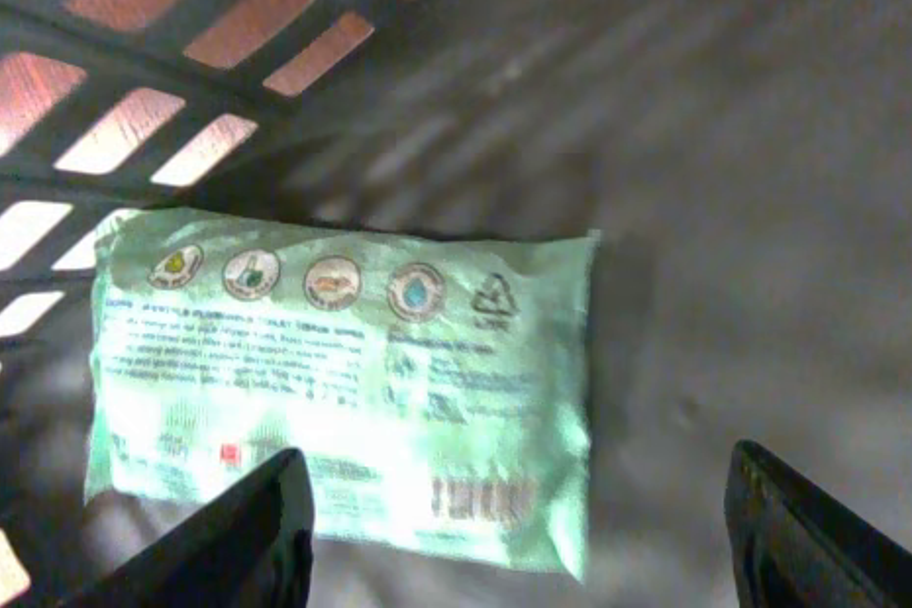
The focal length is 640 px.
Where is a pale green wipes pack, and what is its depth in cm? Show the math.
Pixel: (375, 350)
Endpoints: (93, 373), (582, 406)
Apparent size = √((582 − 93)² + (406 − 373)²) = 490 px
True size ≈ 11.4 cm
Depth = focal length × true size ÷ apparent size = 640 × 11.4 ÷ 490 = 14.9 cm
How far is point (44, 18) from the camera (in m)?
0.095
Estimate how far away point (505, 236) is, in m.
0.159
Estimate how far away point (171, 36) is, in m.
0.112
